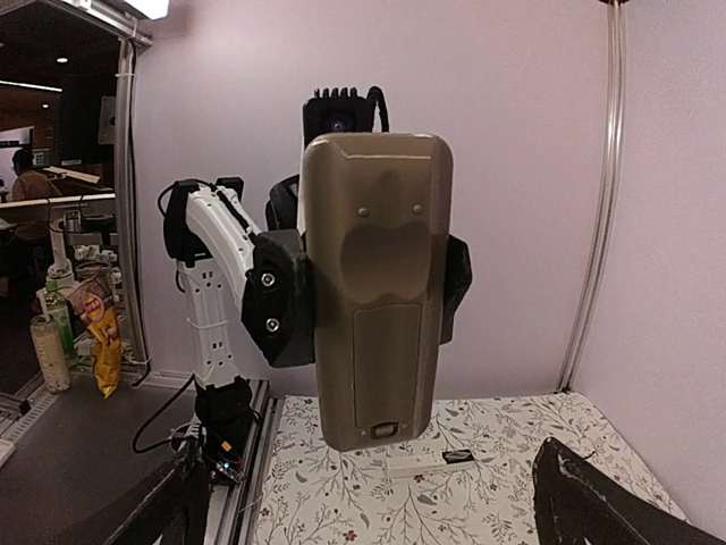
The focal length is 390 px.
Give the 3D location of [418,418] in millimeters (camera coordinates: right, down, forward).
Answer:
(22, 60, 150)

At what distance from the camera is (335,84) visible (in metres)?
0.658

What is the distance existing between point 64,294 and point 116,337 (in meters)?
0.181

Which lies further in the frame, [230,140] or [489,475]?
[230,140]

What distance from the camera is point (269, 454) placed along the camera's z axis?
23.63 inches

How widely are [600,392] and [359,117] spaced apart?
856 millimetres

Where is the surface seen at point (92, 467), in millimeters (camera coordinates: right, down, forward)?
(-455, 329, 477)

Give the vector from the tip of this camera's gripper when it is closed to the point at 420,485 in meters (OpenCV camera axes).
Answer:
(0.088, 0.294, 0.461)

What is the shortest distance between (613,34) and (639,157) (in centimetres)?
29.7

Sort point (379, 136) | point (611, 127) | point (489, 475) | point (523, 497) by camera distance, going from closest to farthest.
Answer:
point (379, 136), point (523, 497), point (489, 475), point (611, 127)

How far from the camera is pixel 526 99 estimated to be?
687 millimetres

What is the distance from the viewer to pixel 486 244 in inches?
30.23

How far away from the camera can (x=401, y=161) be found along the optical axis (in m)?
0.112

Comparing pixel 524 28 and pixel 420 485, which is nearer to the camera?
pixel 420 485

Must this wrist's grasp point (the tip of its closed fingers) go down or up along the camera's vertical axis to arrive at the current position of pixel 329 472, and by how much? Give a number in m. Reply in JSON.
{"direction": "down", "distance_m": 0.279}

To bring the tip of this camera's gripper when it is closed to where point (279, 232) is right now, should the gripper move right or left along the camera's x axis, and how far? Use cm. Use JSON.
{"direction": "left", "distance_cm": 4.1}

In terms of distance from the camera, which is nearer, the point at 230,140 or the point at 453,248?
the point at 453,248

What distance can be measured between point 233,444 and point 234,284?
348mm

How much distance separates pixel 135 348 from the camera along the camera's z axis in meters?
0.754

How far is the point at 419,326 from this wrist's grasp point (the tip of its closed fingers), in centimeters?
5.3

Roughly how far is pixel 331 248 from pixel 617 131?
0.865 meters

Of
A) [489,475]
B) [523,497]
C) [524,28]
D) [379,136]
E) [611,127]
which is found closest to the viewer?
[379,136]

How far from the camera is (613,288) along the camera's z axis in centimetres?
74.1

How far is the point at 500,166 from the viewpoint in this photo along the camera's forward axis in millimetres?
724

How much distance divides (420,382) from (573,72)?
827 mm

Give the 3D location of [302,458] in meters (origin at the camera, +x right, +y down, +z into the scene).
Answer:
(-0.106, 0.320, 0.601)

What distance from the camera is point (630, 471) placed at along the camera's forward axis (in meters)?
0.539
